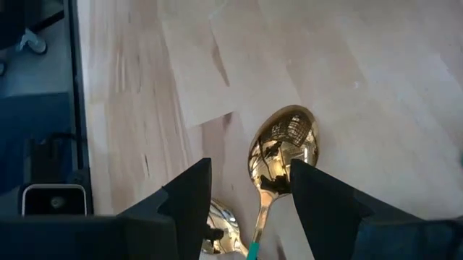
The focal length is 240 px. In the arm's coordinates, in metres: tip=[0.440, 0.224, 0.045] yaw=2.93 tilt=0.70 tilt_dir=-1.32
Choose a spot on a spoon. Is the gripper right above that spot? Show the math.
Spoon: at (285, 141)
Spot straight below the gripper: (269, 173)
Error right in the picture ≈ 0.010 m
Error up in the picture ≈ 0.021 m
Picture right, in the arm's axes = (cos(yaw), sin(yaw)) = (cos(2.93), sin(2.93)) = (-0.978, 0.210)
Picture up, in the arm's axes = (-sin(yaw), cos(yaw)) = (-0.210, -0.978)
Move = error right · picture right + error up · picture up = 0.010 · (-0.978, 0.210) + 0.021 · (-0.210, -0.978) = (-0.014, -0.018) m
New position = tip + move = (0.440, 0.224) + (-0.014, -0.018) = (0.426, 0.206) m
Length of the move = √((-0.014)² + (-0.018)²) = 0.023 m
Lined up (within 0.02 m)? 0.023 ≥ 0.02, so no
